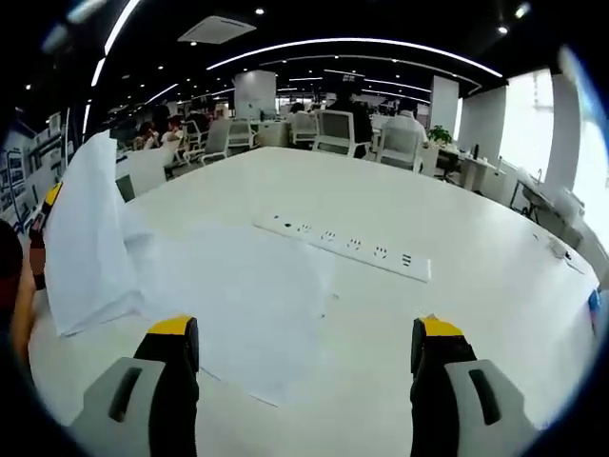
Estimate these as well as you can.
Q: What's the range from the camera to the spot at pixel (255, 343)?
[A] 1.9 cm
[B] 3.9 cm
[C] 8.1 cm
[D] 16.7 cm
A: D
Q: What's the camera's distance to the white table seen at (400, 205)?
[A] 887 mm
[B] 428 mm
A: B
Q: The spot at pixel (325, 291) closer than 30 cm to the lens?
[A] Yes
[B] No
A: A
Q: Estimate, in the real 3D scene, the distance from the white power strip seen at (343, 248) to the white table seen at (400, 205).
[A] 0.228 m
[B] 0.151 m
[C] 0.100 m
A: A
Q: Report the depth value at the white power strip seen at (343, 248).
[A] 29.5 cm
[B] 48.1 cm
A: A
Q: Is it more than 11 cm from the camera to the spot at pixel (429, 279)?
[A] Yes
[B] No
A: A
